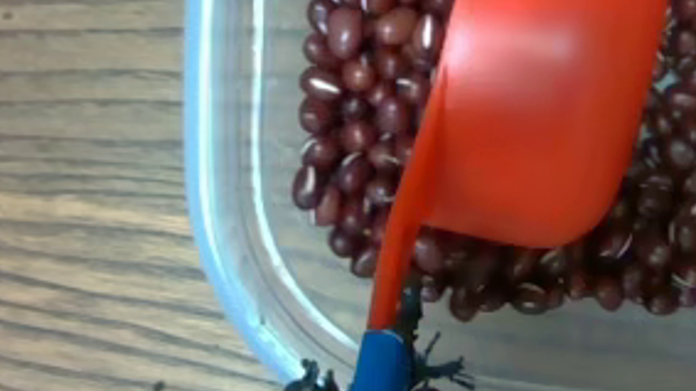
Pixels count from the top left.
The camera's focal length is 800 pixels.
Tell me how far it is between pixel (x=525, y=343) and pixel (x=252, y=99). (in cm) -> approx. 8.6cm
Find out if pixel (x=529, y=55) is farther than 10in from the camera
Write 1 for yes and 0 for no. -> 0
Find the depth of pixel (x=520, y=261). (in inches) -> approx. 5.8in
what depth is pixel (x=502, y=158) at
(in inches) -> approx. 4.5in
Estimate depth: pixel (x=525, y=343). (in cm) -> approx. 18.5cm
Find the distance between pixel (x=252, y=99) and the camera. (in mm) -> approx. 193mm
